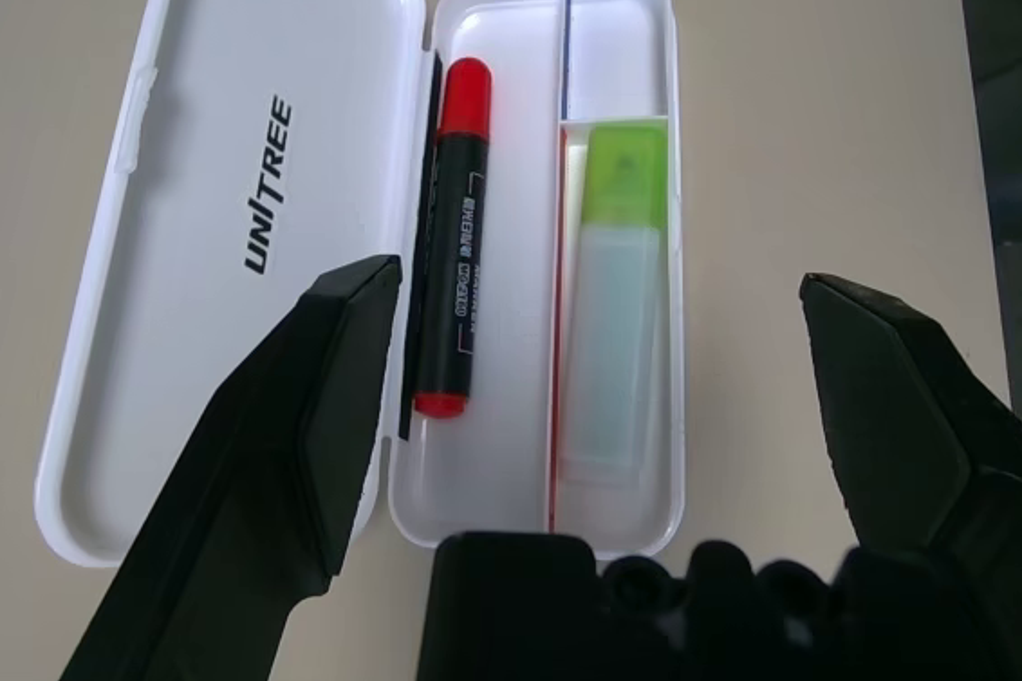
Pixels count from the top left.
[request] If a robot misplaced the green cap at (627, 170) onto the red cap at (470, 78)'s location, which direction in the image fixes it, left or right?
[reply] right
[request] Does a push to the right in the image carry the red cap at (470, 78) away from or toward the green cap at (627, 170)?
[reply] toward
